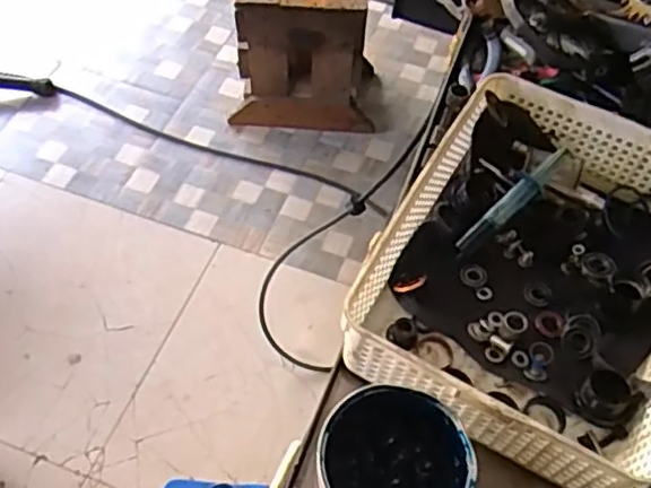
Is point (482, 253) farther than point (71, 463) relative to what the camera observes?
No

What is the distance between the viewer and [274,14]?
1584 mm

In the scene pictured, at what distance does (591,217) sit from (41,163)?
1514 millimetres

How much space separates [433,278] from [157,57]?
1668 millimetres

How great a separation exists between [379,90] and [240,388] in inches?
37.49

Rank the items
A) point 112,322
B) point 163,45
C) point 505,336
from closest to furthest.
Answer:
1. point 505,336
2. point 112,322
3. point 163,45

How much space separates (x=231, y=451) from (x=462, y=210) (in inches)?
36.98

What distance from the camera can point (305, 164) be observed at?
1829mm

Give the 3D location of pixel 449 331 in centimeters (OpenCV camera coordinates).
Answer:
(10.6, 7.5, 59.2)

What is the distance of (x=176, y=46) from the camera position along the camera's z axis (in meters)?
2.055

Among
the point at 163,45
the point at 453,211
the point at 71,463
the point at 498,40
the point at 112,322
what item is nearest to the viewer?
the point at 453,211

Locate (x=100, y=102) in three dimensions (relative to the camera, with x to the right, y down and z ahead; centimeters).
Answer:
(-63.6, -40.0, 196.0)

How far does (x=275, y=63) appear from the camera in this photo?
1.743m

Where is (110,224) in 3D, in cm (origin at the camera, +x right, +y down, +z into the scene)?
(-52.9, -4.9, 170.7)

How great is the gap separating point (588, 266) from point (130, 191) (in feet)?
4.410

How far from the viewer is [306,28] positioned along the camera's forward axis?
159.2 cm

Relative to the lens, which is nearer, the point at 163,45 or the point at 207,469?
the point at 207,469

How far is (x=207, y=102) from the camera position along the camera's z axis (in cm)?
190.6

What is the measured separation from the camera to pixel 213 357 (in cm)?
151.4

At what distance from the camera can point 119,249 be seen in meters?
1.677

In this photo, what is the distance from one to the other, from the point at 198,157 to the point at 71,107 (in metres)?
0.404

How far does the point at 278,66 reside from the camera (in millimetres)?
1760
